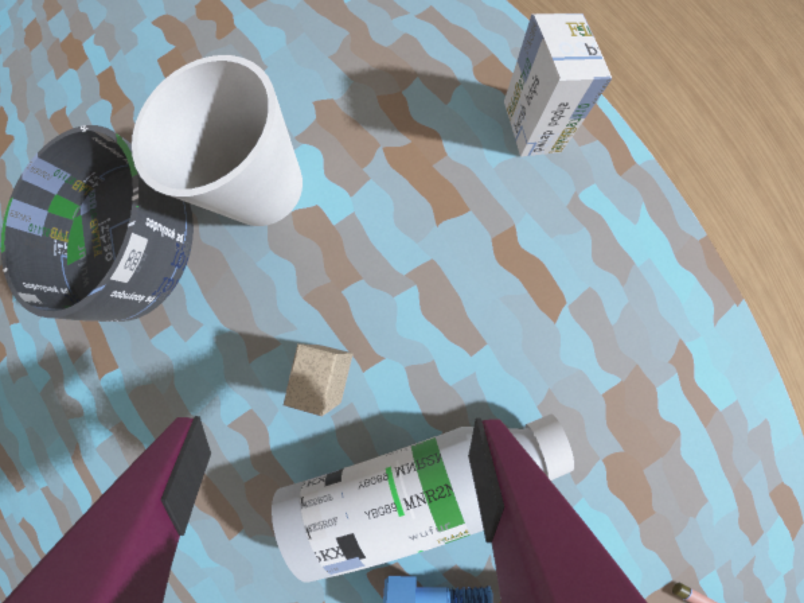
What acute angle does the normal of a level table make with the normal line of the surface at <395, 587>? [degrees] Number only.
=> 60
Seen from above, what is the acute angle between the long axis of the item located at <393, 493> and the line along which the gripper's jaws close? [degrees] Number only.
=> 20
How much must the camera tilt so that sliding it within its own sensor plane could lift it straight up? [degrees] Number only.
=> 84
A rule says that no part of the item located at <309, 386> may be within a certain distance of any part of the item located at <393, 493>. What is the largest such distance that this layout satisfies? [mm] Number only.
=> 29
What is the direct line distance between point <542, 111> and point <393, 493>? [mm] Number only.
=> 182
